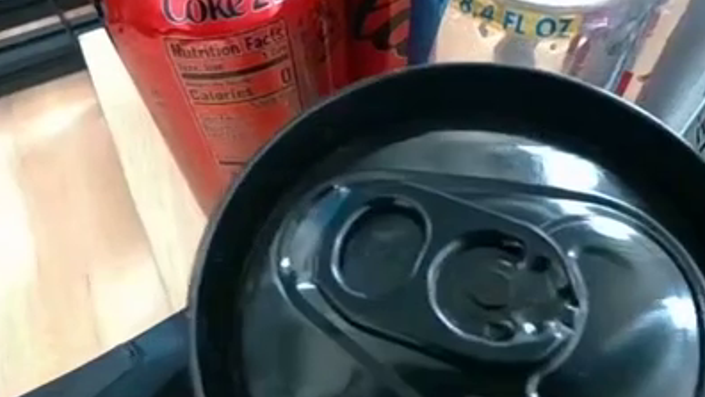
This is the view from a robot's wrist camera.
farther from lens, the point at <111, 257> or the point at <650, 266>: the point at <111, 257>
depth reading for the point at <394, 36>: 178 mm
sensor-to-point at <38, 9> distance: 358 mm
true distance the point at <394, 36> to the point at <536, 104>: 102 mm
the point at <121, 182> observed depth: 303 mm
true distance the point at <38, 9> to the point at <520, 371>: 382 mm
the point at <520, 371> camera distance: 63 mm
